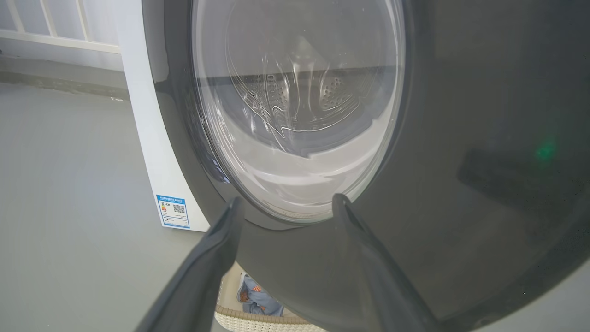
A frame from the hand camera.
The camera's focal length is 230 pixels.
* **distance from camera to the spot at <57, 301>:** 41.5cm
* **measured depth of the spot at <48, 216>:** 55.6cm
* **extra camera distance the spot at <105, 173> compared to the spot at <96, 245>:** 19.8cm
